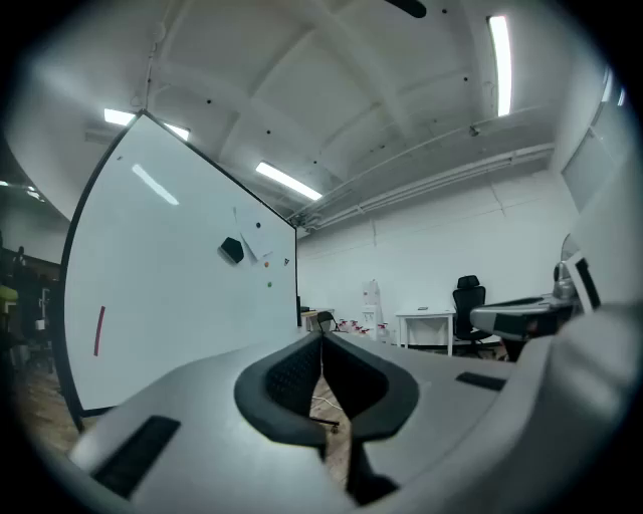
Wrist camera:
Question: Depth ordering question: the surface at <403, 316> in front of the surface at <283, 237> relative to the camera?
Answer: No

Question: Give the 3D distance separating the surface at <403, 316> and the surface at <252, 271>. Tell me briefly.
Answer: The Euclidean distance from the surface at <403, 316> to the surface at <252, 271> measures 224 cm.

Question: i need the depth for the surface at <376, 137>
Tell me briefly.
Answer: From where the picture was taken, the surface at <376, 137> is about 233 cm away.

Question: distance camera the surface at <252, 271>
Tell me briefly.
Answer: Measured from the camera, the surface at <252, 271> is 75 cm away.

Question: Need depth of the surface at <358, 251> from the camera. Tell me briefly.
Answer: From where the picture was taken, the surface at <358, 251> is about 350 cm away.

Question: Less than 200 cm between the lens and the surface at <345, 315>?
Answer: No

Question: what's the real distance the surface at <358, 251> to the surface at <376, 137>
Tell me briefly.
Answer: Taking depth into account, the surface at <358, 251> and the surface at <376, 137> are 244 cm apart.

